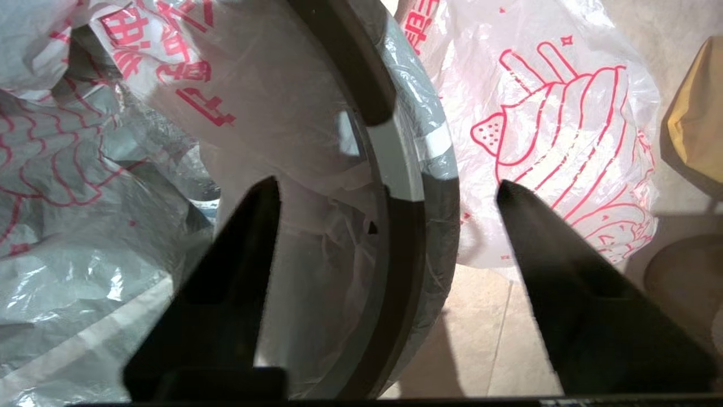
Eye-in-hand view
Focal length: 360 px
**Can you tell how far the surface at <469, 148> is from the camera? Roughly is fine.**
Seen from the camera, the surface at <469, 148> lies at a depth of 291 mm.

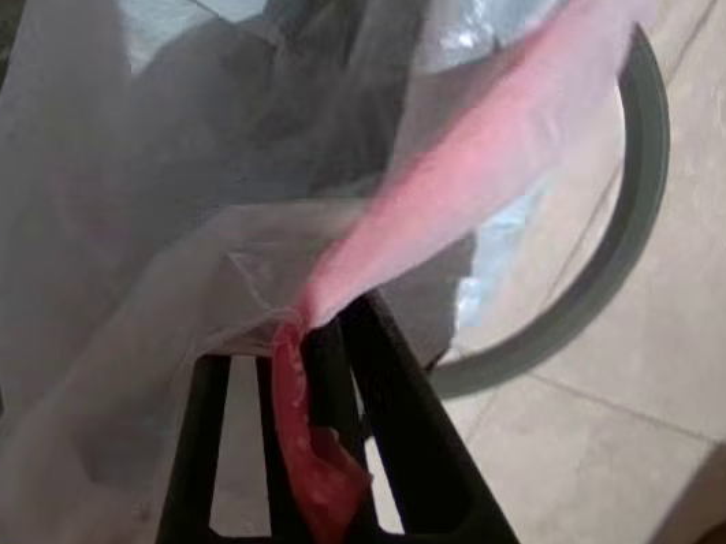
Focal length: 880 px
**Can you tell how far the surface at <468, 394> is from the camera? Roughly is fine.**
Seen from the camera, the surface at <468, 394> lies at a depth of 551 mm.

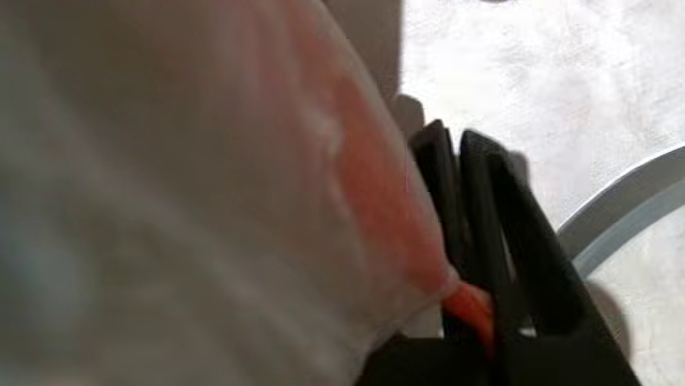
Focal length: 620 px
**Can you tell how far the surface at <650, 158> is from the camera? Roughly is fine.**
Seen from the camera, the surface at <650, 158> lies at a depth of 202 mm.

